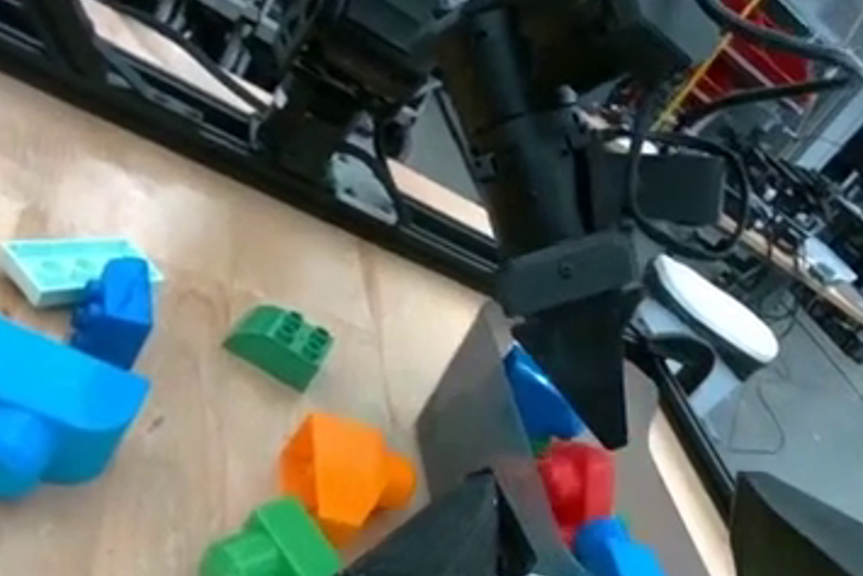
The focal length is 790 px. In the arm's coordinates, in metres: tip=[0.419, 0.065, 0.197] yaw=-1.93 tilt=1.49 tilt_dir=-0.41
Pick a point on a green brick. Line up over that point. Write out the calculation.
Green brick: at (285, 343)
Where the gripper would land: below the picture
Error right in the picture ≈ -0.062 m
Error up in the picture ≈ 0.274 m
Picture right, in the arm's axes = (cos(yaw), sin(yaw)) = (cos(-1.93), sin(-1.93)) = (-0.352, -0.936)
Picture up, in the arm's axes = (-sin(yaw), cos(yaw)) = (0.936, -0.352)
Move = error right × picture right + error up × picture up = -0.062 × (-0.352, -0.936) + 0.274 × (0.936, -0.352) = (0.278, -0.038) m
Goal = tip + move = (0.419, 0.065) + (0.278, -0.038) = (0.697, 0.027) m
Distance to move = √(0.278² + (-0.038)²) = 0.281 m
Lined up before the move (within 0.02 m)? 0.281 ≥ 0.02, so no
